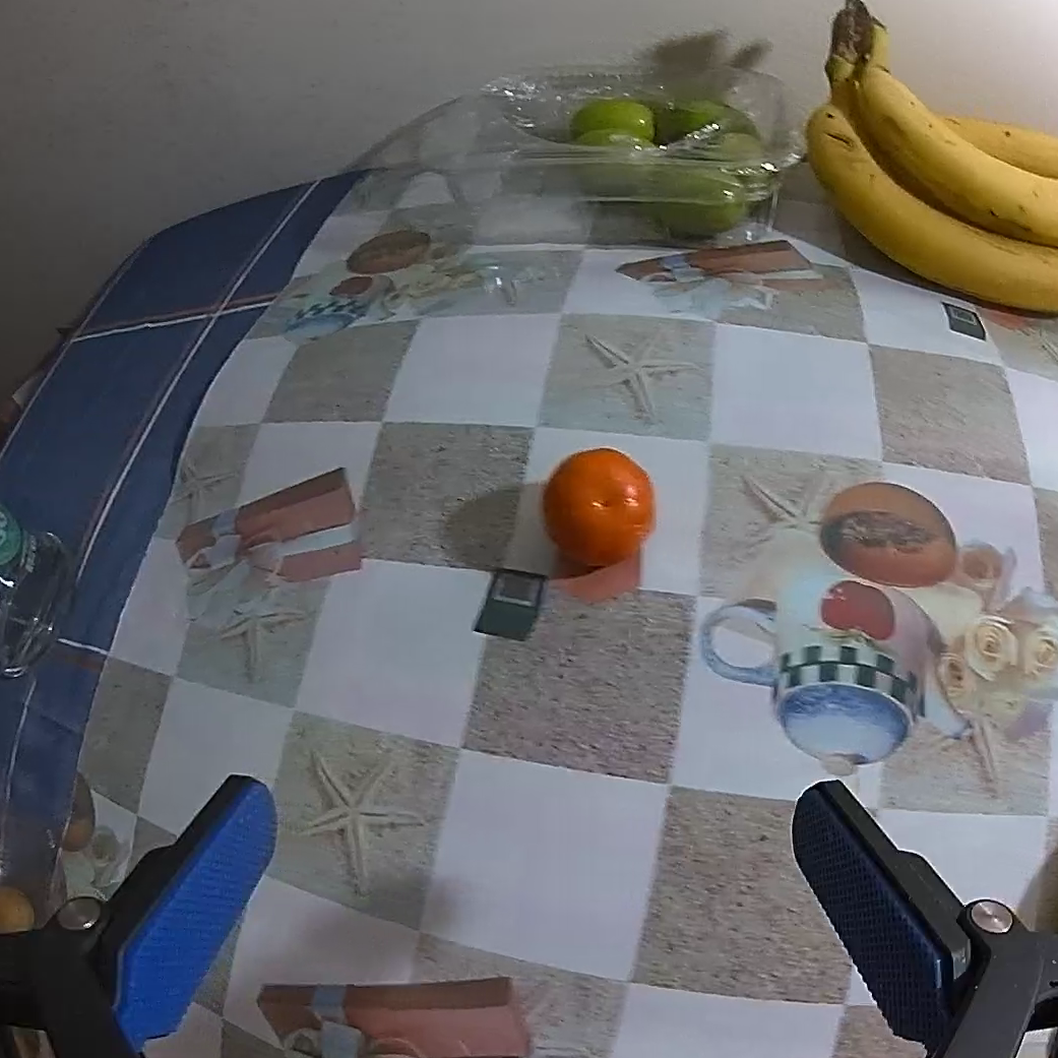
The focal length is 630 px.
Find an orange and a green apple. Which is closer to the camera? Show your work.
Orange: at (600, 494), depth: about 18.7 cm
Green apple: at (606, 113), depth: about 28.1 cm
Comparison: 18.7 < 28.1
Closer: orange
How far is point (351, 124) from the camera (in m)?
0.34
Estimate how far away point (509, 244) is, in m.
0.29
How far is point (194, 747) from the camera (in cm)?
21.5
